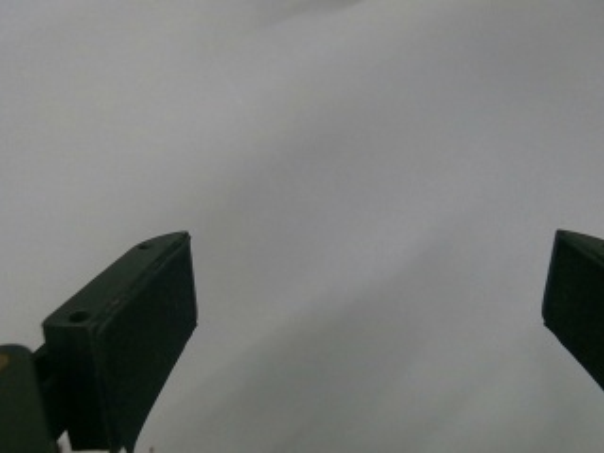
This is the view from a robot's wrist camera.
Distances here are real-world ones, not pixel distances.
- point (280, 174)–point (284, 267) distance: 0.043m
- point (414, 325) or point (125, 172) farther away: point (125, 172)
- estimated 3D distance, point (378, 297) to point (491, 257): 0.043m
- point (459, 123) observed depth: 0.175m
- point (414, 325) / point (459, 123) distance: 0.094m
